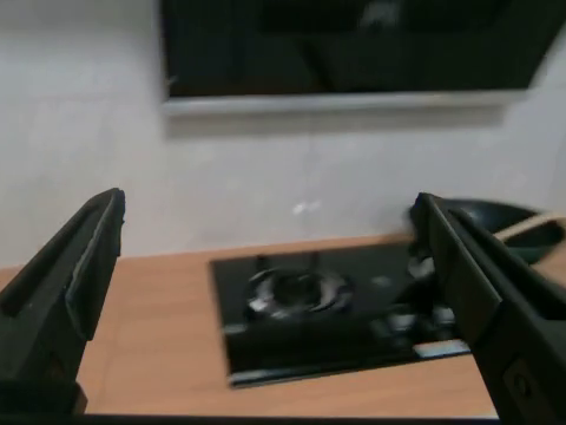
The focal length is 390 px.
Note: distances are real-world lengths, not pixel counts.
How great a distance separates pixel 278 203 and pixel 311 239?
14.7 cm

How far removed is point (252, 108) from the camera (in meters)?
0.83

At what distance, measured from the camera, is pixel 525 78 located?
94.6cm

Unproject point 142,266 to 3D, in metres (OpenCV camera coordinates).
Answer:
(-0.344, 0.131, 0.907)

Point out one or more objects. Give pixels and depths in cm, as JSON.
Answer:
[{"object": "hob", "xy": [340, 313], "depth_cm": 76.4}]

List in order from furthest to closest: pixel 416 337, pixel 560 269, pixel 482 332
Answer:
pixel 560 269, pixel 416 337, pixel 482 332

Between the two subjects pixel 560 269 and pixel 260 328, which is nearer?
pixel 260 328

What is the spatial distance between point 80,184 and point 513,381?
947 millimetres

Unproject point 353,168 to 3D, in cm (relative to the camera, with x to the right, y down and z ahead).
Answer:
(18.2, -11.7, 103.7)

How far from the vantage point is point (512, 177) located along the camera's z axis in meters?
1.18

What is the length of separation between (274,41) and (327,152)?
324 millimetres

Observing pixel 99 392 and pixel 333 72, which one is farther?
pixel 333 72

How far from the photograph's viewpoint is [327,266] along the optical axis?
0.93m

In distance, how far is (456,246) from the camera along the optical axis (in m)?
0.11

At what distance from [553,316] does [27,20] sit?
960 millimetres

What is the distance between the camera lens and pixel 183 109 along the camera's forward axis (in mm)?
785

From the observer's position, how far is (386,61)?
85.4 cm

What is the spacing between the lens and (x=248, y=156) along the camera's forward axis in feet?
3.11
